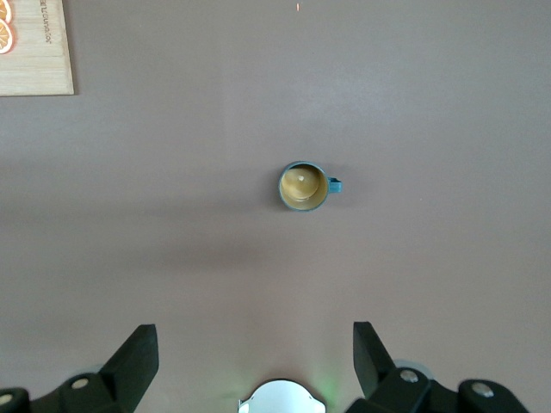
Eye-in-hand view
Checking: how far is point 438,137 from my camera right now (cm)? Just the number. 61.9
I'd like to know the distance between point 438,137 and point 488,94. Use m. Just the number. 0.114
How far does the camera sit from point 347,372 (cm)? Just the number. 72.5
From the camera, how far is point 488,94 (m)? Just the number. 0.600
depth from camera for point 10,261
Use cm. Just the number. 69.7
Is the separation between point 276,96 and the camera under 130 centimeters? Yes.
